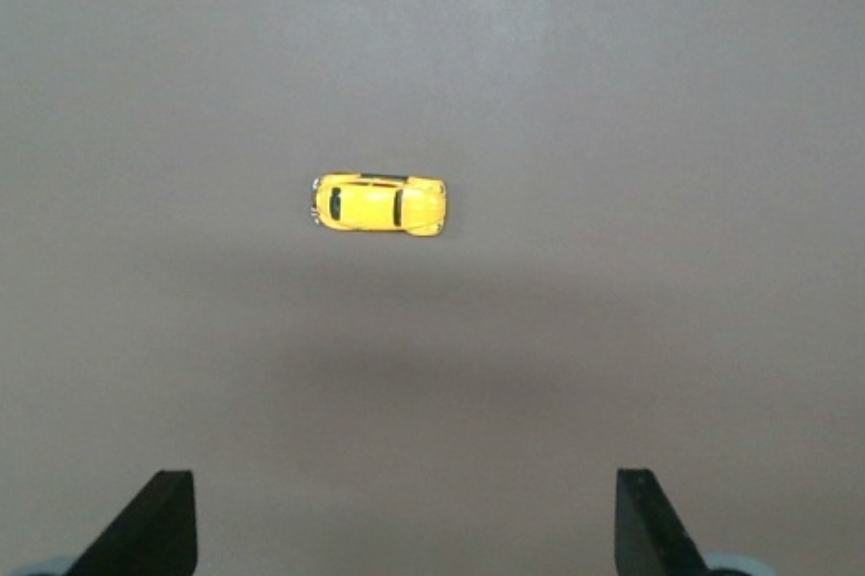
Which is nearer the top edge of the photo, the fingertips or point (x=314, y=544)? The fingertips.
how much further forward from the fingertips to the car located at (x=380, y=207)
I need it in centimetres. 40.1cm.
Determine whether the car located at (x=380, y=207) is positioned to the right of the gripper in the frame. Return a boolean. False
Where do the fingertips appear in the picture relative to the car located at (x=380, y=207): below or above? Below.
